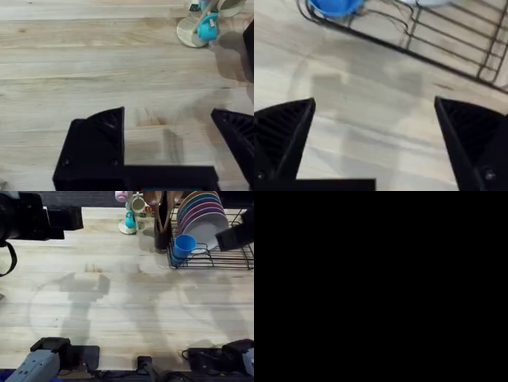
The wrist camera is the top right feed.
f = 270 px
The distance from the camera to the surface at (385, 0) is forty-six centimetres.
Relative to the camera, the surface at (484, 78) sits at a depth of fifty-four centimetres.
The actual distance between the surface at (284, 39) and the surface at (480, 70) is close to thirty-seven centimetres.
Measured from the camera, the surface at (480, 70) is fifty-three centimetres away.
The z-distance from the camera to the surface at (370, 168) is fifty-one centimetres.
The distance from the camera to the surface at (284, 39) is forty-three centimetres.
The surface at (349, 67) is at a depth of forty-seven centimetres.
